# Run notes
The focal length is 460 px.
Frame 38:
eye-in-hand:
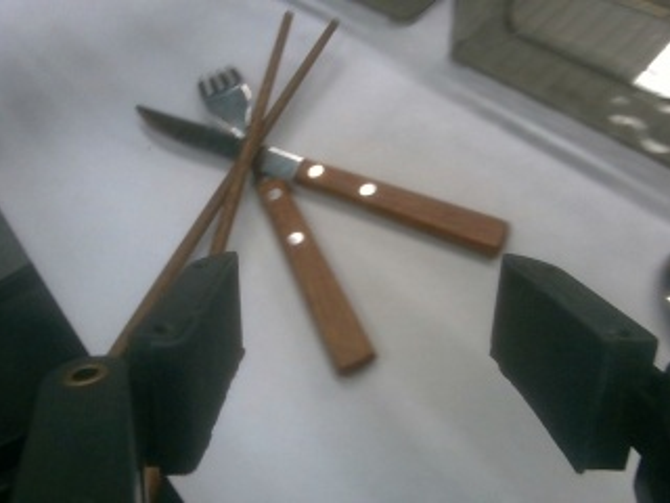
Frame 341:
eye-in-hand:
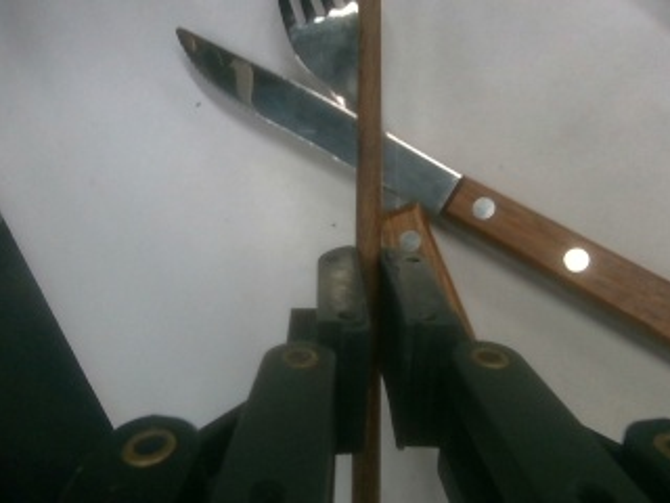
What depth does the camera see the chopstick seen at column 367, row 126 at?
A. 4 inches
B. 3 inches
A
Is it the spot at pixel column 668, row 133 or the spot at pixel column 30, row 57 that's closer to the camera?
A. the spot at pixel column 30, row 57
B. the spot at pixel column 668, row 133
B
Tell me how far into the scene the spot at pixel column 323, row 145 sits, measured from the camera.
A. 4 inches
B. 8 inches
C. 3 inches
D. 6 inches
D
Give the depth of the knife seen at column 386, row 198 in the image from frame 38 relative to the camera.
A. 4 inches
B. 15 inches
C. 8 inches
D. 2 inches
C
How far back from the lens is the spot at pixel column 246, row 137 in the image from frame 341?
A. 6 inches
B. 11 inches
A
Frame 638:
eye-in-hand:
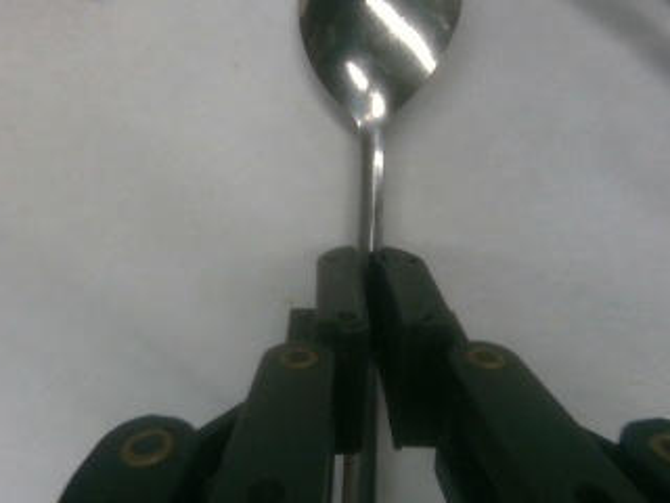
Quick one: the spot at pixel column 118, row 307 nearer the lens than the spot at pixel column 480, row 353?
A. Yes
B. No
B
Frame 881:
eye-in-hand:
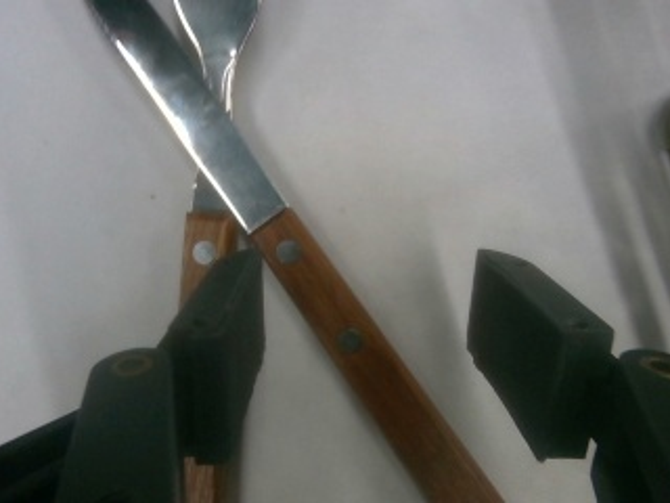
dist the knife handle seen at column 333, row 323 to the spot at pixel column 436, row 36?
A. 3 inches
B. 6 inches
A
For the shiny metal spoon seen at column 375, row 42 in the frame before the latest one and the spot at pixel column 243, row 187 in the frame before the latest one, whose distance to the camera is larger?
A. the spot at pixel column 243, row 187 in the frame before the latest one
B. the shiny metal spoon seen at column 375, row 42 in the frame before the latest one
A
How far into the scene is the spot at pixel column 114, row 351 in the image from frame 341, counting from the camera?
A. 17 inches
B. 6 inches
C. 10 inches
B
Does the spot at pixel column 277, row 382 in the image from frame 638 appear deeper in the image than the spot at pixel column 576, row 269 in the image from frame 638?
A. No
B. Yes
A
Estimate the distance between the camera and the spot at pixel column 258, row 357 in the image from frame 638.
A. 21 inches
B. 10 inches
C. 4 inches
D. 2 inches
C
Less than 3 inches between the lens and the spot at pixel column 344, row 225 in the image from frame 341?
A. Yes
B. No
B
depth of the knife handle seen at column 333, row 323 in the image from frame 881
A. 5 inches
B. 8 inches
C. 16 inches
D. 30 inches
A
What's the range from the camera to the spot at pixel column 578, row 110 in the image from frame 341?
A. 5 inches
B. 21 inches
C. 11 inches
A
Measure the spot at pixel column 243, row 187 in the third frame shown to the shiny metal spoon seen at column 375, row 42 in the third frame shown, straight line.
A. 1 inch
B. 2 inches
B
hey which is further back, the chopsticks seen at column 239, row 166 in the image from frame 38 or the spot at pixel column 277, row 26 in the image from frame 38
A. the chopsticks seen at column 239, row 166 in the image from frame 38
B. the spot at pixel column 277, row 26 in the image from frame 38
B
